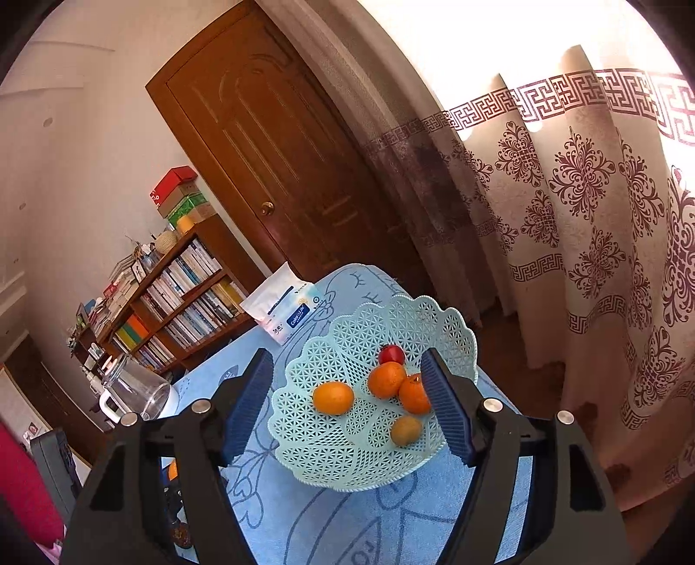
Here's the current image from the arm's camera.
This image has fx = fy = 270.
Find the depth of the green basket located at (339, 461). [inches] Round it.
8 in.
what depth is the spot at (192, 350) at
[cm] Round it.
151 cm.
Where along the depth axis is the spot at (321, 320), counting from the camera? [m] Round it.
0.46 m.
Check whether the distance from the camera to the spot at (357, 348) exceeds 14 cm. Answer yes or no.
Yes.
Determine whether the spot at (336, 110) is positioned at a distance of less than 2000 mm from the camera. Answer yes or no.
Yes.
